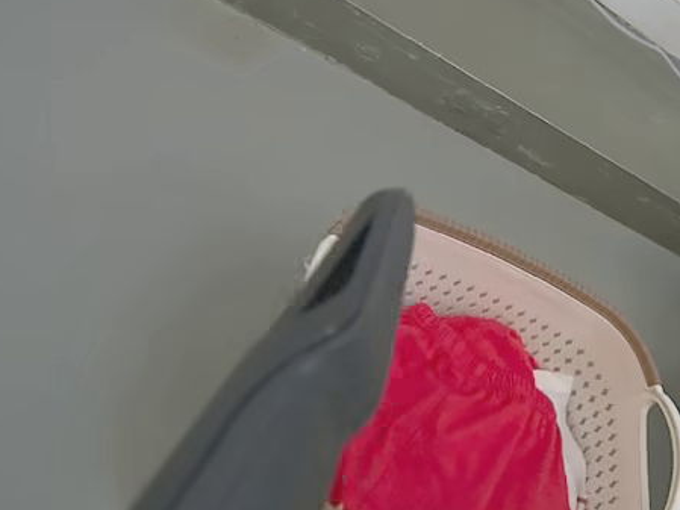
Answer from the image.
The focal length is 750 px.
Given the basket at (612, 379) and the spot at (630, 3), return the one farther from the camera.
The spot at (630, 3).

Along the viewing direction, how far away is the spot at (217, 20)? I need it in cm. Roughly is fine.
~74 centimeters.

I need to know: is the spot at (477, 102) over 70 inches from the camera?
No.

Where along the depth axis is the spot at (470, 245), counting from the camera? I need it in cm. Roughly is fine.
~54 centimeters.

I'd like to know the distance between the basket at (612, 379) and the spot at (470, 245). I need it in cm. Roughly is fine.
~16 centimeters.

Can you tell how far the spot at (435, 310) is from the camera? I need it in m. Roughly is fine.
~0.60 meters.

